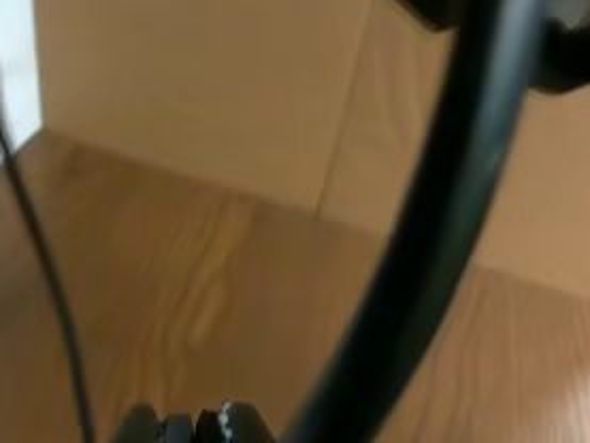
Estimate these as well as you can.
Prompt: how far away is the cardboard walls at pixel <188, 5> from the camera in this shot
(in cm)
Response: roughly 79.0 centimetres

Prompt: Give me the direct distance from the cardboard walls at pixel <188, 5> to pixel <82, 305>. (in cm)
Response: roughly 36.5 centimetres

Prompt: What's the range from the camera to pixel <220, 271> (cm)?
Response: roughly 80.7 centimetres

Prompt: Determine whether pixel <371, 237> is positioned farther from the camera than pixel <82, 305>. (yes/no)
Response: yes

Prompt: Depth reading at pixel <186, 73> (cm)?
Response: roughly 84.7 centimetres

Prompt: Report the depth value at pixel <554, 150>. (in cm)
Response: roughly 79.9 centimetres

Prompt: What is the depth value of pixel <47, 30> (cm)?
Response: roughly 85.3 centimetres

